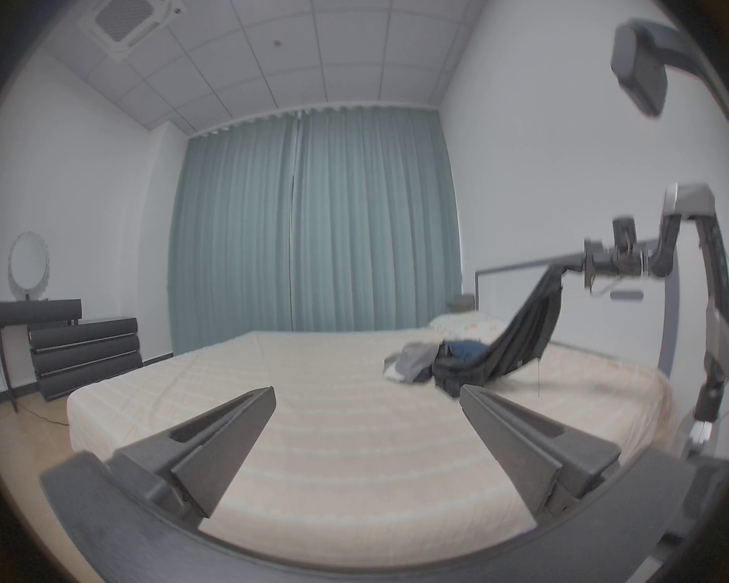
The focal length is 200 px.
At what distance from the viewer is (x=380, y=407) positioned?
1.710ft

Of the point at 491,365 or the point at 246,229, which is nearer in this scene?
the point at 491,365

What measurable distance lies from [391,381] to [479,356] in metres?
0.316

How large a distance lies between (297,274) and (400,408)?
164.2cm

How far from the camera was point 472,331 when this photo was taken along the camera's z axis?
1036 millimetres

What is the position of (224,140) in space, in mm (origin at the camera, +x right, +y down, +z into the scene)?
(-1751, -1890, 1856)

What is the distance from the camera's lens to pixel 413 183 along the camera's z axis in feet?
6.324

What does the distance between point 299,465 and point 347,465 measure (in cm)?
9.2

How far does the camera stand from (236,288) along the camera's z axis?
187.1cm

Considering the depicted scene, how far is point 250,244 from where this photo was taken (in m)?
1.874

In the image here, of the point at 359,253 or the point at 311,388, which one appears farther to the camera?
the point at 359,253

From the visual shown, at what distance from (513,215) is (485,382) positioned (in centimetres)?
112.0

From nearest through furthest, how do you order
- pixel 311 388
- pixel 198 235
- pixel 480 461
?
pixel 480 461 → pixel 311 388 → pixel 198 235

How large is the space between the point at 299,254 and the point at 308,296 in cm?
41.7

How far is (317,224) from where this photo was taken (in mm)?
1895

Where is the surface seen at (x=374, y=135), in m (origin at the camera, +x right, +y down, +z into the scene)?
(0.114, -1.717, 1.909)

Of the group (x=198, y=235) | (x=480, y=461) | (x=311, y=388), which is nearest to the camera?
(x=480, y=461)

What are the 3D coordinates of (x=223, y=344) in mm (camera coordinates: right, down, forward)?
(-944, 353, 1170)

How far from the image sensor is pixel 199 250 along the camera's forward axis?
1.858 metres

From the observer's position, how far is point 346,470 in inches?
11.80

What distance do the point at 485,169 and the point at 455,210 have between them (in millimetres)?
641

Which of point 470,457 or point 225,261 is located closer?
point 470,457

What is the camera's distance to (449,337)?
1.215 meters
